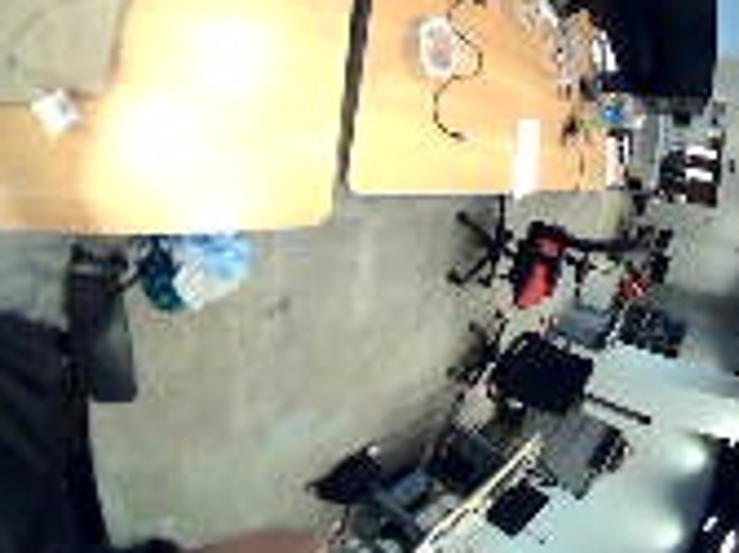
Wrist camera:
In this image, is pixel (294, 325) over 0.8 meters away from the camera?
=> yes
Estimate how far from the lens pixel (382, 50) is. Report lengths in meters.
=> 0.482
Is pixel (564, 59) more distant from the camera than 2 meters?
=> no
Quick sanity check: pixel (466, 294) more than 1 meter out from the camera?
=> yes
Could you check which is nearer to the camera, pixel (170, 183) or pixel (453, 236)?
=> pixel (170, 183)
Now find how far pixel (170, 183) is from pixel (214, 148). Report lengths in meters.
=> 0.066
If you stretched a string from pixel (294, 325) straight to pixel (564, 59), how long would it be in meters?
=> 1.541
